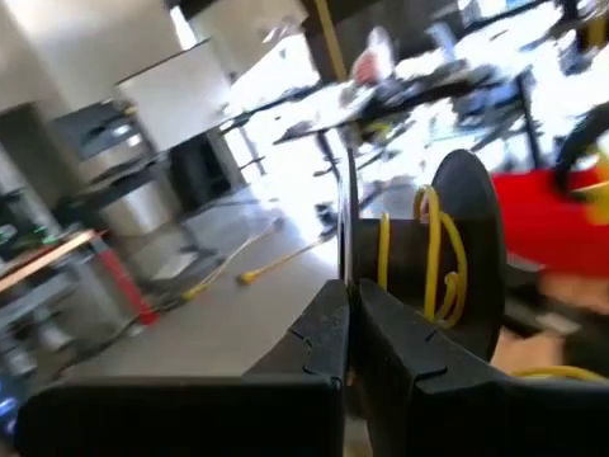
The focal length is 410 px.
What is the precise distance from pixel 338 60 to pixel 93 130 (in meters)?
2.149

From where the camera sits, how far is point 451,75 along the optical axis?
6.878 ft

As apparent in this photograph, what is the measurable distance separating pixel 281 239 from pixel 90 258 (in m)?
1.466

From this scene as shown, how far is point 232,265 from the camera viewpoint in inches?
131.67

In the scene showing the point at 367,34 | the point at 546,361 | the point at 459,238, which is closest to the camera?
the point at 459,238

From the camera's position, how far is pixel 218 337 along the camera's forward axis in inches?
94.37

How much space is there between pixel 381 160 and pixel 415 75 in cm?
129.6

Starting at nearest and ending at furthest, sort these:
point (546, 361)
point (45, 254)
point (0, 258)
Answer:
point (546, 361) < point (45, 254) < point (0, 258)

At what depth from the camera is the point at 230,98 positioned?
4.345 metres

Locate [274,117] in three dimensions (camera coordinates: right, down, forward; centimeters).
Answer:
(-21.6, -80.1, 297.4)

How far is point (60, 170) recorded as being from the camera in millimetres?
3667

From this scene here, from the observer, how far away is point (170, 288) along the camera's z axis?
322.1cm

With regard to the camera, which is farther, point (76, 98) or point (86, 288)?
point (76, 98)

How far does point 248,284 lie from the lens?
2.894 m

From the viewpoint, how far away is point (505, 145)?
2.932m

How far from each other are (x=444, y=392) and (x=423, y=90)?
227.8 centimetres

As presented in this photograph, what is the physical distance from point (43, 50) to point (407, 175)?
356.7cm

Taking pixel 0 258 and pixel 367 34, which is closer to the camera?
pixel 0 258

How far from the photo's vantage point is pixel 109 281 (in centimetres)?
326.2

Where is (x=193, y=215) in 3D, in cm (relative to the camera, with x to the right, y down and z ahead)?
(-119.5, -14.3, 442.2)

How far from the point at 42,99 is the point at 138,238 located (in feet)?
5.518

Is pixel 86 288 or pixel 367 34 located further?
pixel 367 34

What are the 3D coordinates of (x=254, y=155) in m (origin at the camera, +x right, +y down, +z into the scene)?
(-0.555, -0.805, 4.553)
